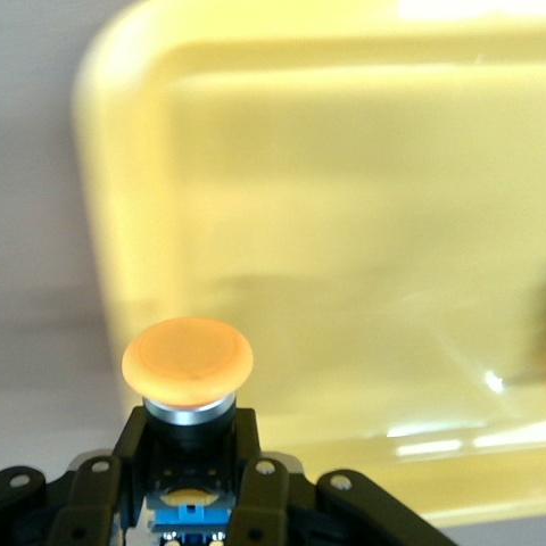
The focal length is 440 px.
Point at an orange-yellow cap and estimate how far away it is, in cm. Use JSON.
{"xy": [185, 363], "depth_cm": 12.9}
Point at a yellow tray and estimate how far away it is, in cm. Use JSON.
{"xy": [348, 181], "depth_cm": 18.5}
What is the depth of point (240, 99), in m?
0.167
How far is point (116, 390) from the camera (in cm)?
21.8
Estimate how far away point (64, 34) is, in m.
0.151
